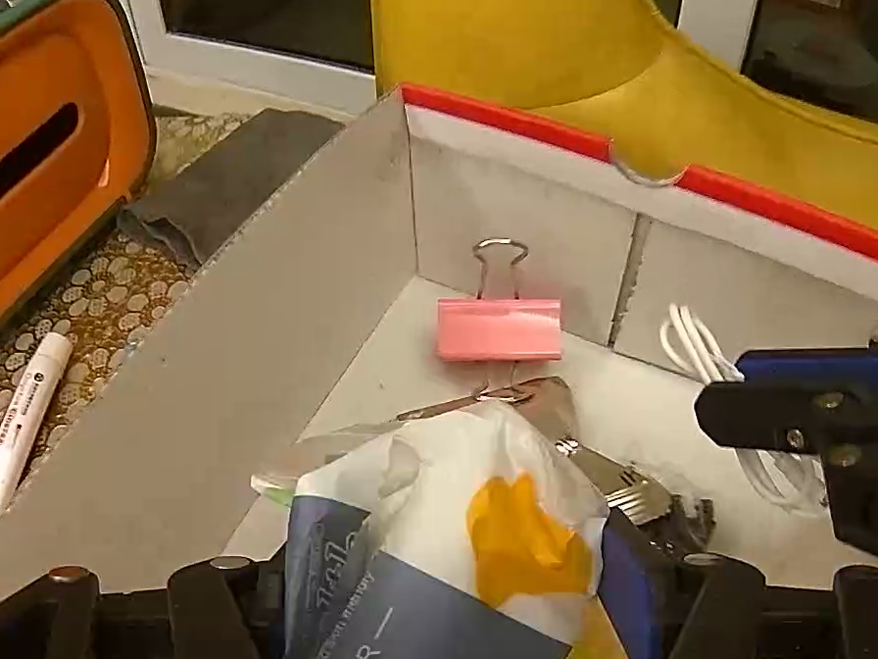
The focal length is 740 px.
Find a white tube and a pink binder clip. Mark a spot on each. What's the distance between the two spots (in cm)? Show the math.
White tube: at (7, 457), depth ≈ 27.9 cm
Pink binder clip: at (480, 329), depth ≈ 30.0 cm
Offset across the image ≈ 21.7 cm
Depth offset = 30.0 − 27.9 = 2.1 cm
Distance = √(offset across the image² + depth offset²) = √(21.7² + 2.1²) = 21.8 cm
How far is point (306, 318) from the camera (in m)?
0.273
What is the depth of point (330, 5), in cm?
129.6
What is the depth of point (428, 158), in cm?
29.5
